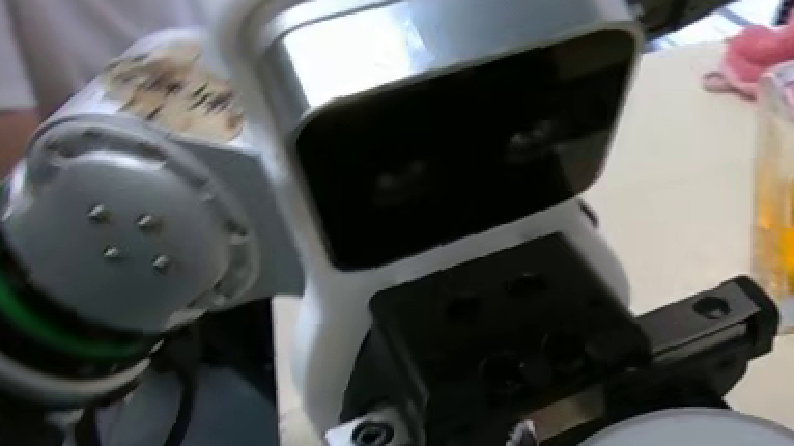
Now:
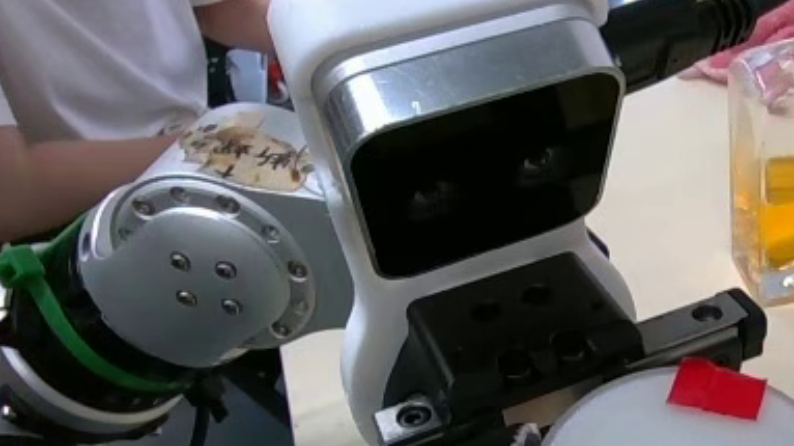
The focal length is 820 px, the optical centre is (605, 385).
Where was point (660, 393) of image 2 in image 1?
moved
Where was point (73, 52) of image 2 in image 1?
[98, 35]
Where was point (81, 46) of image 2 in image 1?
[106, 29]
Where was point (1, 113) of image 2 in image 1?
[21, 93]
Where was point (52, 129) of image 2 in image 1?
hidden
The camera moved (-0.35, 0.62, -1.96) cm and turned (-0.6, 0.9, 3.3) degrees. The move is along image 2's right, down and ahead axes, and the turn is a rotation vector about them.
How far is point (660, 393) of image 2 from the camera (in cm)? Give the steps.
Match in image 1: it moved, so can't triangulate
Depth by eye: about 10.7 cm
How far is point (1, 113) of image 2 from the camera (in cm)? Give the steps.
Match in image 1: (21, 93)
Lens distortion: too large to triangulate
Depth by eye: about 78.3 cm
